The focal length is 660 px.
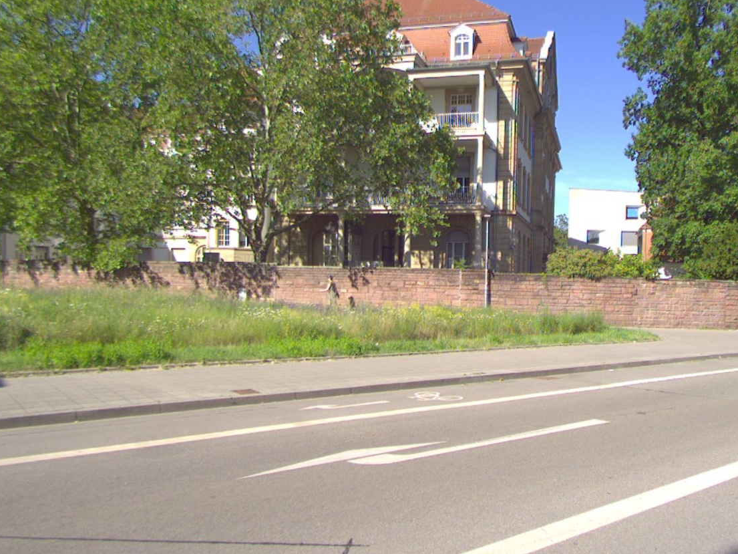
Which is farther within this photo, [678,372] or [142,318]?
[142,318]

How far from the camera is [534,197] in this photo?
52.3m

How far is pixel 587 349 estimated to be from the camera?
55.9 ft

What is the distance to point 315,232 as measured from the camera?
46578 millimetres

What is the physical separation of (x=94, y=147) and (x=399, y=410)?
30010 millimetres

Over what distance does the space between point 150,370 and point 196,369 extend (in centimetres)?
73

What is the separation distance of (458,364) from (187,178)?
2263 cm

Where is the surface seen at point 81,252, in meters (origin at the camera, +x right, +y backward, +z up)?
(-15.36, -37.10, 1.20)

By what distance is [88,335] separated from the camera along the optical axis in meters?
12.8

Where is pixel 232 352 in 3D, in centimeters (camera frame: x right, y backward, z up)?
(-259, -1288, -139)

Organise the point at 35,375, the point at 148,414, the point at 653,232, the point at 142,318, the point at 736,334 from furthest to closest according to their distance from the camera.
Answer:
the point at 653,232 → the point at 736,334 → the point at 142,318 → the point at 35,375 → the point at 148,414

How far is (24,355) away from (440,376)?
6.98 metres

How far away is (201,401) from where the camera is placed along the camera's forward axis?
9159 millimetres

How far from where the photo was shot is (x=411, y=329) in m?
17.5

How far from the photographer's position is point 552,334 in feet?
62.1

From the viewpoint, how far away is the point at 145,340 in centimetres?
1259

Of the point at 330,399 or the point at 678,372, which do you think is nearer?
the point at 330,399

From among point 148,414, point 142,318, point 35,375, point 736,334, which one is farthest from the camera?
point 736,334

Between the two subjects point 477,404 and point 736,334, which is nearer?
point 477,404

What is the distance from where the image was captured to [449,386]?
11354 mm

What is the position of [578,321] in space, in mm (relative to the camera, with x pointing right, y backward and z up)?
(6906, -21257, -1413)

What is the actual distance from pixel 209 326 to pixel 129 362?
9.50 feet

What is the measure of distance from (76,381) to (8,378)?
104cm
